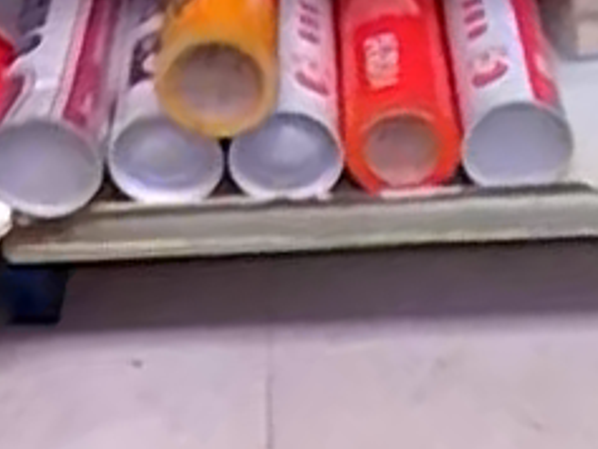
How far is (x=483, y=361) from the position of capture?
3.162 feet

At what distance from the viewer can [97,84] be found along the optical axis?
0.882 metres

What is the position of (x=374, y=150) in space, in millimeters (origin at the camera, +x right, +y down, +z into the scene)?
(43, -42, 879)

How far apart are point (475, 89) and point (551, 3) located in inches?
5.60

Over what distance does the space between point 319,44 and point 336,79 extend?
34mm

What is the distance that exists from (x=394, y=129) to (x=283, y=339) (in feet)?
0.553

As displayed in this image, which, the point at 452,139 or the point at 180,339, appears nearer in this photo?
the point at 452,139

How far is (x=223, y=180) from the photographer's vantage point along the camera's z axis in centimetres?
87.2

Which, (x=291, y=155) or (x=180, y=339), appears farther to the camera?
(x=180, y=339)

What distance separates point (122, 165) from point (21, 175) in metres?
0.056

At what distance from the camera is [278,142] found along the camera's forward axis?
866 millimetres

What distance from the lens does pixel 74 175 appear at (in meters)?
0.851

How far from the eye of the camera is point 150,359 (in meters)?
0.941

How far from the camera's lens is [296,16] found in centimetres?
92.7

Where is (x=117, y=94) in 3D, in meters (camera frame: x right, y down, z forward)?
(-0.101, -0.073, 0.885)

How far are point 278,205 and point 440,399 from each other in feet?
0.515

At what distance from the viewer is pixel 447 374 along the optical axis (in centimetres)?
94.8

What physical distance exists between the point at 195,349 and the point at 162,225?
0.346 ft

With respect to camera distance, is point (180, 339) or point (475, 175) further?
point (180, 339)

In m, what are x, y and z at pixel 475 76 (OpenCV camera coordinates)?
(0.100, -0.083, 0.878)

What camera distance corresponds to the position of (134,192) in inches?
35.00
